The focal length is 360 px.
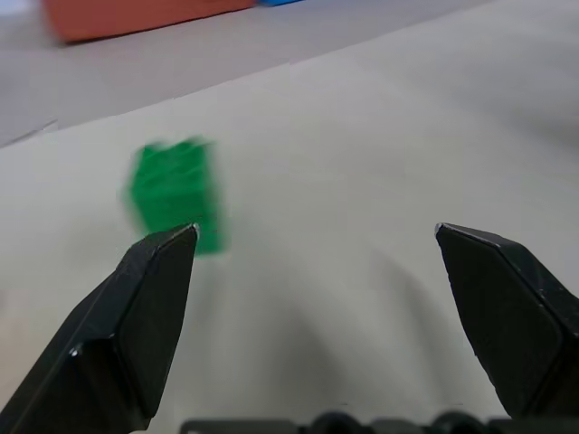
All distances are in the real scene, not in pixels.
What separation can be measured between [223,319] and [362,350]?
0.160 feet

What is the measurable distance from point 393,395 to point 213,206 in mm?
93

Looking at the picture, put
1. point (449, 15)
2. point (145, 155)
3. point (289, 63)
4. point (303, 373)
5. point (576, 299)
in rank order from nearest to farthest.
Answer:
1. point (576, 299)
2. point (303, 373)
3. point (145, 155)
4. point (289, 63)
5. point (449, 15)

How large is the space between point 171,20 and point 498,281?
0.43 m

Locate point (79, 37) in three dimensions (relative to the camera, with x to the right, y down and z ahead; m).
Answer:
(-0.213, -0.183, 0.356)

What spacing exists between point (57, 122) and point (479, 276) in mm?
275

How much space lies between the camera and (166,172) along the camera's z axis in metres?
0.14

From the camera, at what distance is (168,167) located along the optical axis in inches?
5.79

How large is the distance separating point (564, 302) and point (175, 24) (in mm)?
452

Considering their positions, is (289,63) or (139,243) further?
(289,63)

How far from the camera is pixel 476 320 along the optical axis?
0.272 feet

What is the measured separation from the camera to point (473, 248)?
0.08 metres

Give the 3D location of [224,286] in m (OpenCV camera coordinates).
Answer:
(-0.025, 0.026, 0.137)

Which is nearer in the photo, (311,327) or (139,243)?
(139,243)

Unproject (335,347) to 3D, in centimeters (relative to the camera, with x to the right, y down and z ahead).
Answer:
(1.5, 4.3, 11.8)

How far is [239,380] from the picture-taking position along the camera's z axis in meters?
0.11

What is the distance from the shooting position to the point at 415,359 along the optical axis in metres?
0.11

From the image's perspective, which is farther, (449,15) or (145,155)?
(449,15)

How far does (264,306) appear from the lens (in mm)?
130

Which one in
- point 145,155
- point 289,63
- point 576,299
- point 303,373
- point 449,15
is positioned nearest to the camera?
point 576,299

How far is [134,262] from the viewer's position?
72 millimetres

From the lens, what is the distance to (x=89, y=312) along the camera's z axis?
0.06 m

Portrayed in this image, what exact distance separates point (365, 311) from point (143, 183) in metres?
0.10
